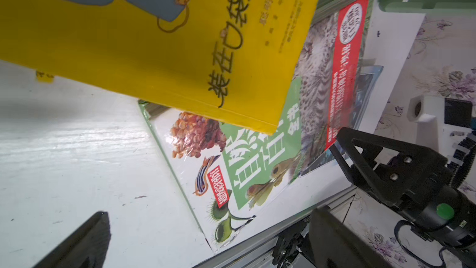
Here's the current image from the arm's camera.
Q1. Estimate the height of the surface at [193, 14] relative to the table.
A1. Its height is 3.4 cm.

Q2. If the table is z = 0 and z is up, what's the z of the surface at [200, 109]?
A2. It's 4.5 cm up.

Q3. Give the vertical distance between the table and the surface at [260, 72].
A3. It's 4.7 cm up.

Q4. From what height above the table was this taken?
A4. The camera is at 14.1 cm.

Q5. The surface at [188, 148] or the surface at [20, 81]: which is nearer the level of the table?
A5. The surface at [20, 81] is lower.

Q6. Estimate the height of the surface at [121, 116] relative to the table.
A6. Its height is 0.0 cm.

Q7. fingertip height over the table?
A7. The tips are 8.7 cm up.

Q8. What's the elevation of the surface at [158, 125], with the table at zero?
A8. Its height is 2.3 cm.

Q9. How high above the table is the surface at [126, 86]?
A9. It's 3.6 cm up.

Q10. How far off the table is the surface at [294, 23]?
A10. Its height is 4.7 cm.

